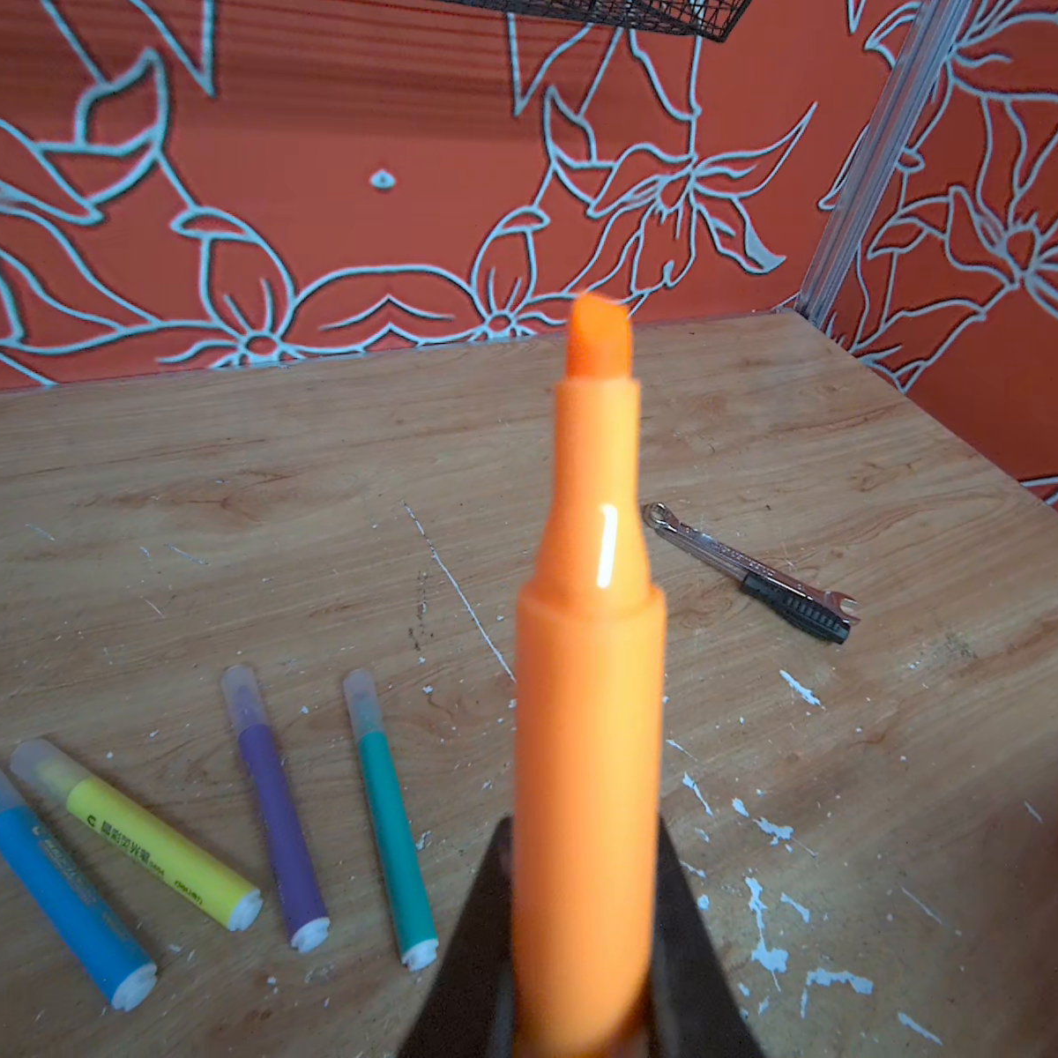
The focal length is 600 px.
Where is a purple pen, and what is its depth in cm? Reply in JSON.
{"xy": [291, 861], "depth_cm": 25.7}
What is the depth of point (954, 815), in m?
0.34
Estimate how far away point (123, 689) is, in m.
0.31
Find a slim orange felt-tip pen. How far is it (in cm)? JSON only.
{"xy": [591, 604], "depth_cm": 5.4}
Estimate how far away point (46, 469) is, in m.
0.40
